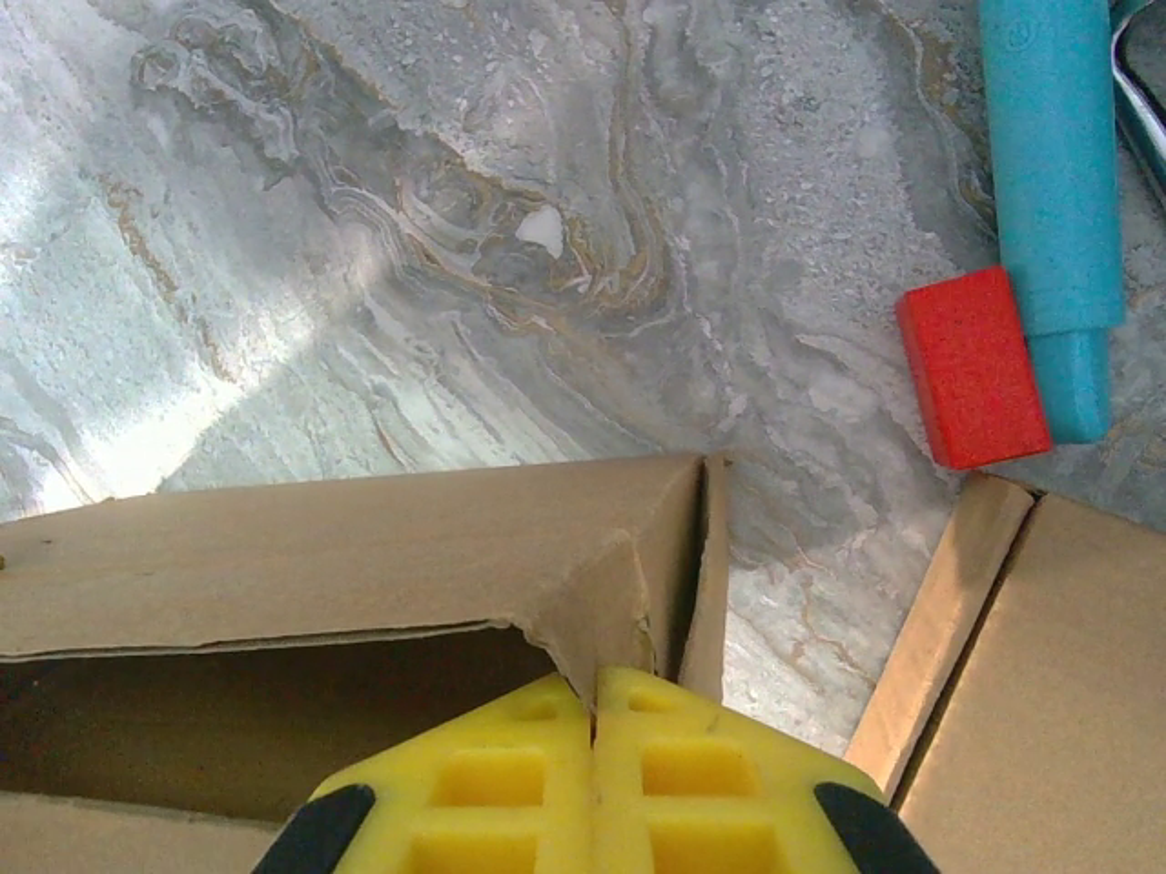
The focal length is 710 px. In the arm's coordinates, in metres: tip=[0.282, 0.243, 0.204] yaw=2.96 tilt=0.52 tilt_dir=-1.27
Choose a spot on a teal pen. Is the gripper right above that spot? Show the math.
Teal pen: pixel (1046, 46)
Spot straight below the gripper: (716, 532)
Offset right in the image ≈ 0.105 m
Offset up in the image ≈ 0.152 m
Image right, in the arm's axes = (cos(yaw), sin(yaw)) = (cos(2.96), sin(2.96)) = (-0.984, 0.181)
Image up, in the arm's axes = (-sin(yaw), cos(yaw)) = (-0.181, -0.984)
Move = offset right × image right + offset up × image up = 0.105 × (-0.984, 0.181) + 0.152 × (-0.181, -0.984) = (-0.131, -0.131) m
Target = tip + move = (0.282, 0.243) + (-0.131, -0.131) = (0.151, 0.112) m
Distance to move = √((-0.131)² + (-0.131)²) = 0.185 m
Lined up (within 0.02 m)? 0.185 ≥ 0.02, so no
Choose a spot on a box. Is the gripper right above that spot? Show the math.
Box: pixel (1010, 732)
Spot straight below the gripper: (716, 532)
Offset right in the image ≈ 0.086 m
Offset up in the image ≈ -0.050 m
Image right, in the arm's axes = (cos(yaw), sin(yaw)) = (cos(2.96), sin(2.96)) = (-0.984, 0.181)
Image up, in the arm's axes = (-sin(yaw), cos(yaw)) = (-0.181, -0.984)
Move = offset right × image right + offset up × image up = 0.086 × (-0.984, 0.181) + (-0.050) × (-0.181, -0.984) = (-0.076, 0.065) m
Target = tip + move = (0.282, 0.243) + (-0.076, 0.065) = (0.206, 0.308) m
Distance to move = √((-0.076)² + 0.065²) = 0.100 m
Lined up (within 0.02 m)? 0.100 ≥ 0.02, so no
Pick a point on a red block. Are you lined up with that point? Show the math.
Red block: pixel (961, 328)
Spot straight below the gripper: (716, 532)
Offset right in the image ≈ 0.081 m
Offset up in the image ≈ 0.069 m
Image right, in the arm's axes = (cos(yaw), sin(yaw)) = (cos(2.96), sin(2.96)) = (-0.984, 0.181)
Image up, in the arm's axes = (-sin(yaw), cos(yaw)) = (-0.181, -0.984)
Move = offset right × image right + offset up × image up = 0.081 × (-0.984, 0.181) + 0.069 × (-0.181, -0.984) = (-0.092, -0.053) m
Target = tip + move = (0.282, 0.243) + (-0.092, -0.053) = (0.190, 0.190) m
Distance to move = √((-0.092)² + (-0.053)²) = 0.106 m
Lined up (within 0.02 m)? 0.106 ≥ 0.02, so no
